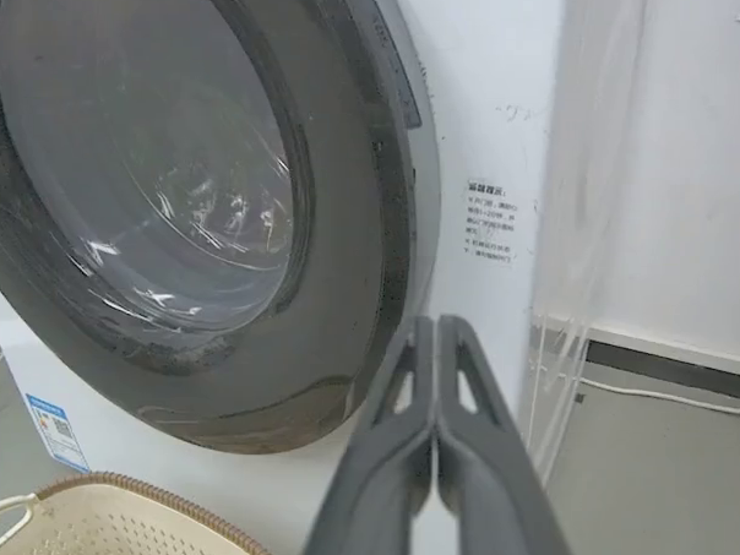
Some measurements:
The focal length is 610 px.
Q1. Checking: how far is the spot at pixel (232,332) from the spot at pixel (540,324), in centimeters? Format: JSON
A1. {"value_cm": 23.0}

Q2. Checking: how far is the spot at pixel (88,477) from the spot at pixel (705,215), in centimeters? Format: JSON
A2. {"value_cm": 79.3}

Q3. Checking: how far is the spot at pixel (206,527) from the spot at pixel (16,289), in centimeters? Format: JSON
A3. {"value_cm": 27.7}

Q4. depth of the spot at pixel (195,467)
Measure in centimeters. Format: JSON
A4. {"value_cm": 63.2}

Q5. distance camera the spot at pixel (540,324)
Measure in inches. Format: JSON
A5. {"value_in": 15.8}

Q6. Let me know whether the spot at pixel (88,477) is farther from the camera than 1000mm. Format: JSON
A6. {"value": false}

